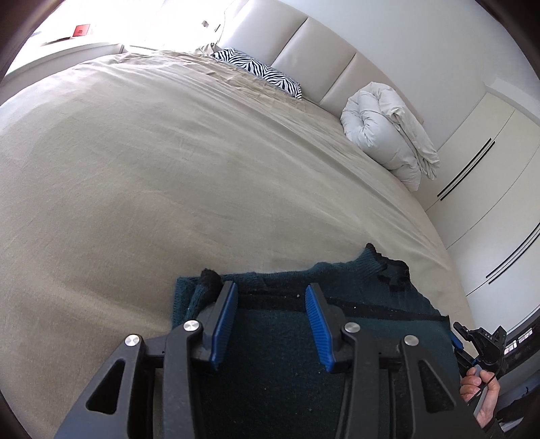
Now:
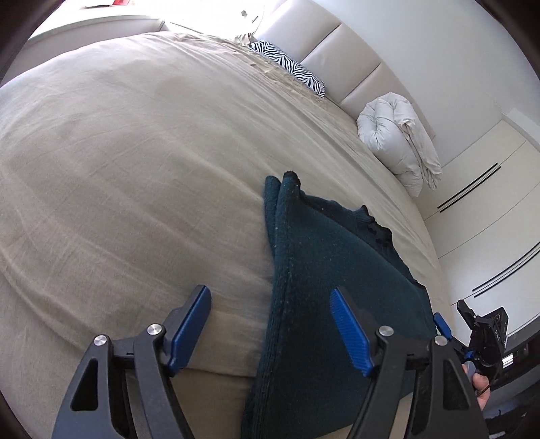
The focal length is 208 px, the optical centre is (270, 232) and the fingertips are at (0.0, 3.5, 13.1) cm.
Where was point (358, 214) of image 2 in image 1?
[363, 264]
